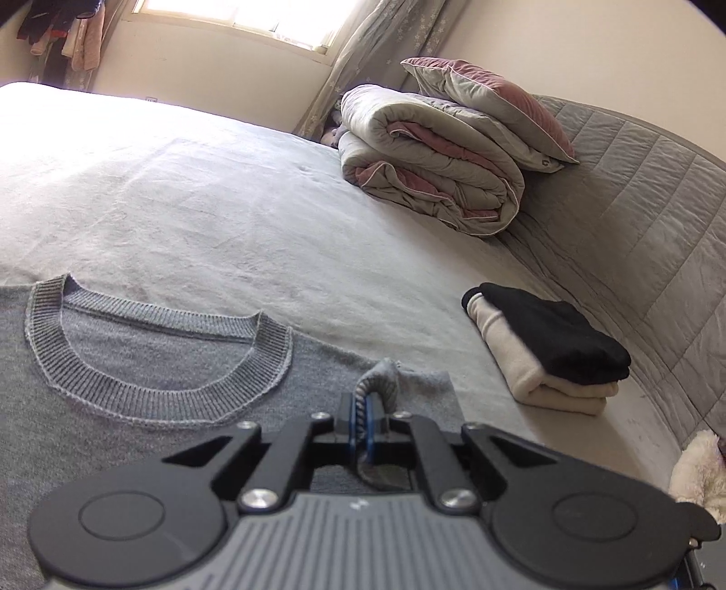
Find a black folded garment. Give the pixel, then the depth in cm. It may not be in the frame, in which case answer "N/A".
Answer:
(553, 336), 30.7cm
what depth is the green fruit at pixel (546, 369) at
(Unit: cm)
It may not be in the frame, in which case answer "N/A".
Answer:
N/A
